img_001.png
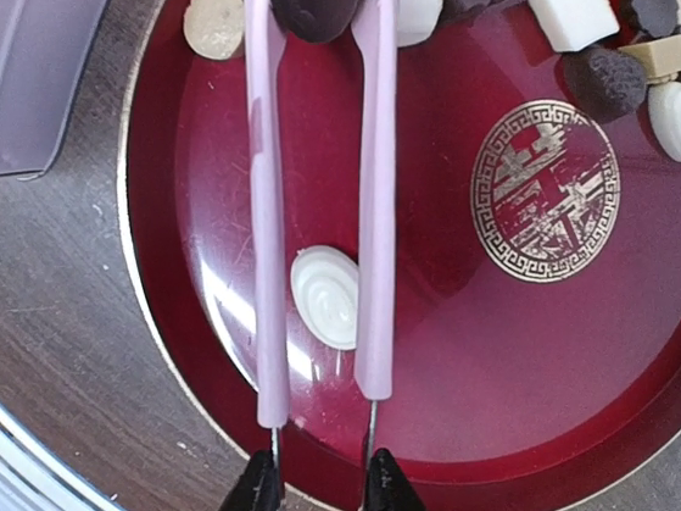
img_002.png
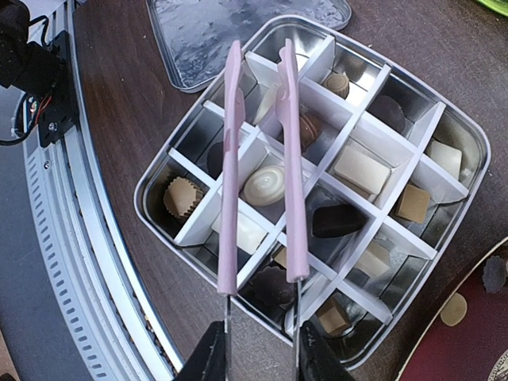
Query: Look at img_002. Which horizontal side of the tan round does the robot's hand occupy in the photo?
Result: left
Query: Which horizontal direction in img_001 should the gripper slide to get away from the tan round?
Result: right
